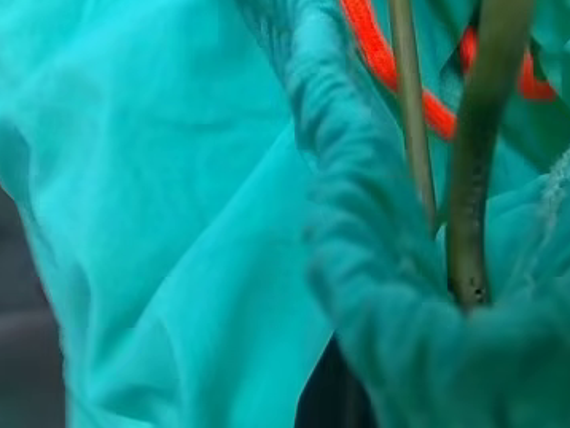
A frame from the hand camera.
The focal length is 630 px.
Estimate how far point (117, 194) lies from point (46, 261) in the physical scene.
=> ~0.025 m
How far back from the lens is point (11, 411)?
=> ~0.330 m
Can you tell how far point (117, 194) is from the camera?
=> ~0.146 m
